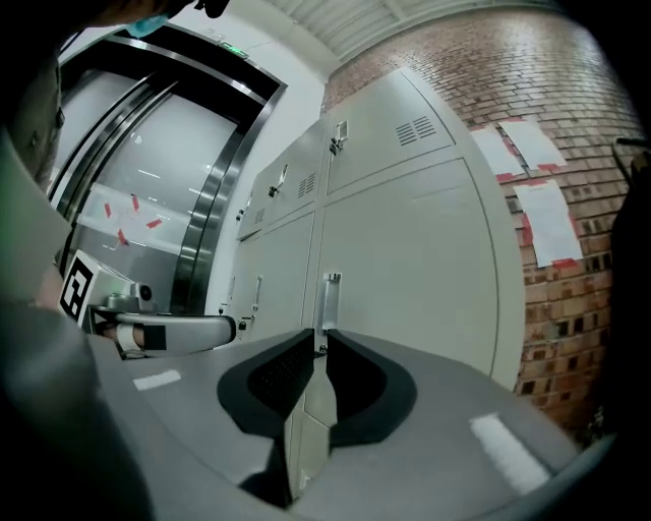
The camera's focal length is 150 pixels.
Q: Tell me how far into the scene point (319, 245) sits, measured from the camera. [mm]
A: 307 millimetres, roughly.
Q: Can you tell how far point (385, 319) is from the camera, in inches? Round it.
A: The camera is 7 inches from point (385, 319).
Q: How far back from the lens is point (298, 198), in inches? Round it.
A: Maybe 17 inches.
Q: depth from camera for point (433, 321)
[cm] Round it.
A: Around 14 centimetres.
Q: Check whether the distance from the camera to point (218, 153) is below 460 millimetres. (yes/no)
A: no
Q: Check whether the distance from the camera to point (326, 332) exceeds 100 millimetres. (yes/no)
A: yes
